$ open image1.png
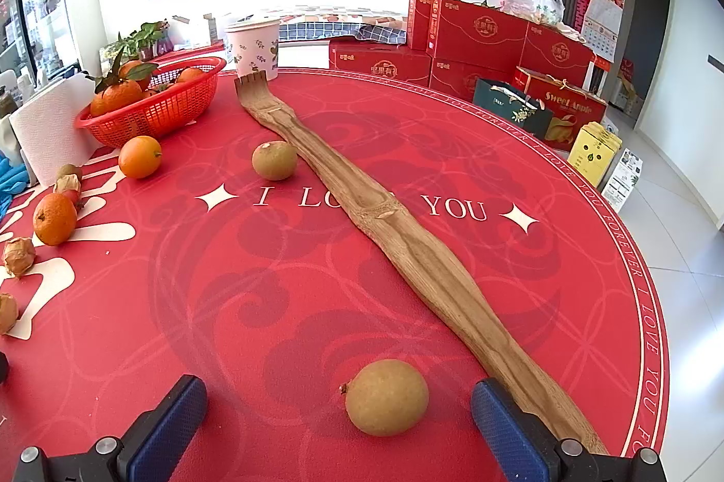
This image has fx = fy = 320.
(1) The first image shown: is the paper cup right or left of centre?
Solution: Left.
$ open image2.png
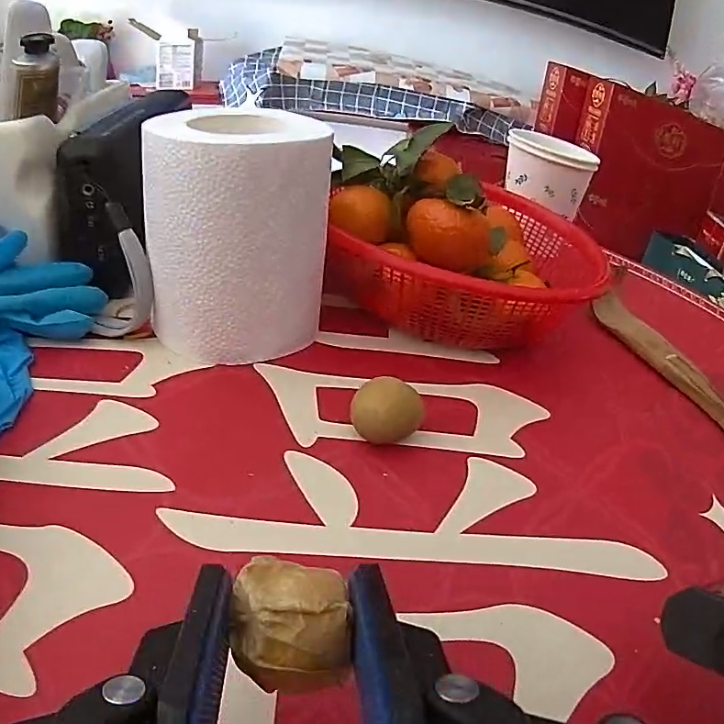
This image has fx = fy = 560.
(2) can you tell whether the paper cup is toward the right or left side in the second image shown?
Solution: Right.
